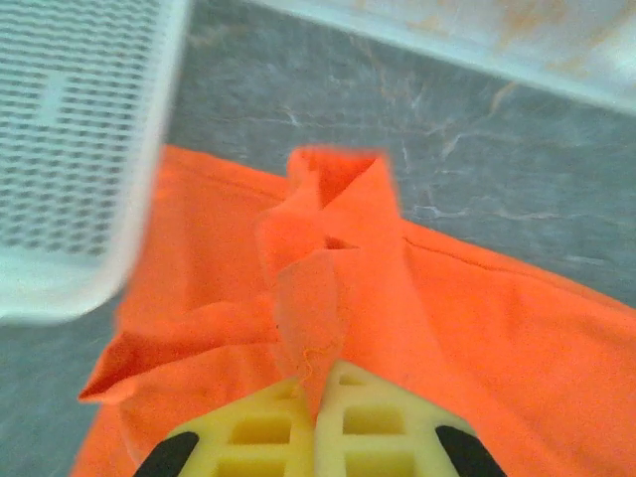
Prompt: Estimate how far the orange cloth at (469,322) sits to the left or right of the gripper tips. A rough figure will do.
Response: 12 cm to the right.

Prompt: if the hand moves 10 cm straight ahead, does it still fall short of the orange cloth
Return a boolean.
Response: True

